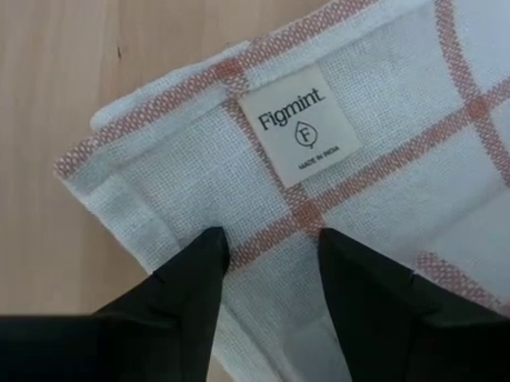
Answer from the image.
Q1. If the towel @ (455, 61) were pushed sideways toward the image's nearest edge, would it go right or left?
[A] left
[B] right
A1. B

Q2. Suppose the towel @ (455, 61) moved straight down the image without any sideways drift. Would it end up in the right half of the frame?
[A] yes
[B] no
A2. A

